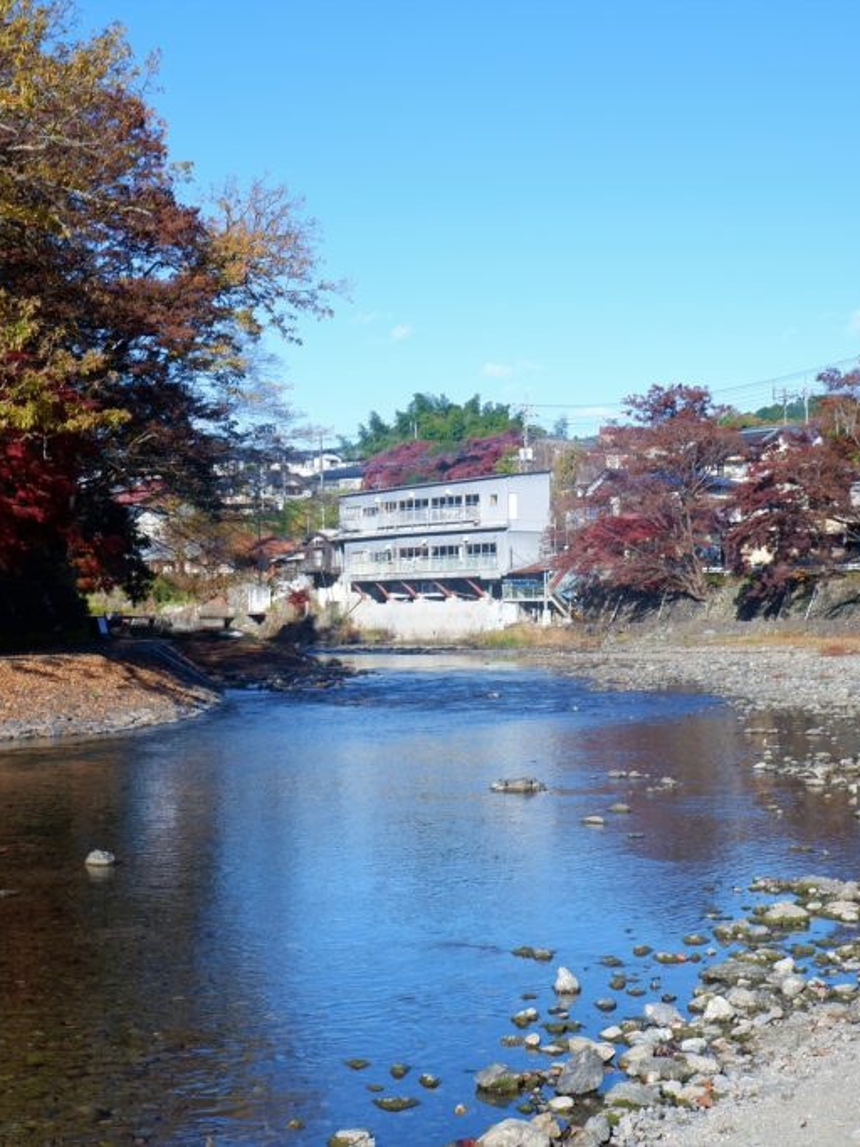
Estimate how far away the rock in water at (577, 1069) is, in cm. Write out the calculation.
Endpoints: (558, 1075), (604, 1075)
Physical size ~ 24.5 cm
Apparent size = 604 - 558 = 46 px
Focal length ~ 1350 px
Distance from the camera = focal length * physical size / apparent size = 1350 * 24.5 / 46 = 719.0 cm
